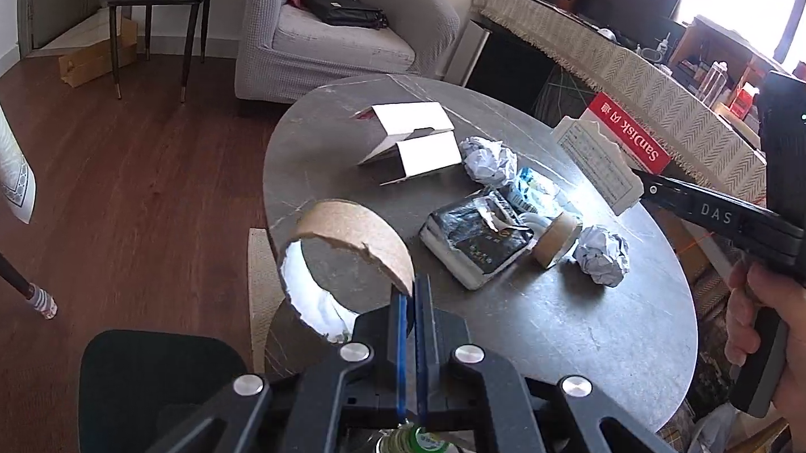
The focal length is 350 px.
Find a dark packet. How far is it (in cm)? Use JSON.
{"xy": [478, 242], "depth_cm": 21.6}
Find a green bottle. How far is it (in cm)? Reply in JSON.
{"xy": [410, 447], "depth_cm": 31.4}
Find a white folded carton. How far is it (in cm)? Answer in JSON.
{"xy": [412, 146], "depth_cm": 24.6}
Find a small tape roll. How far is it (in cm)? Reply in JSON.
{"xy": [554, 239], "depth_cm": 23.3}
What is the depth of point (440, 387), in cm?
7.2
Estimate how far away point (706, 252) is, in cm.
85.8
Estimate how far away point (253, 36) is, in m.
0.892
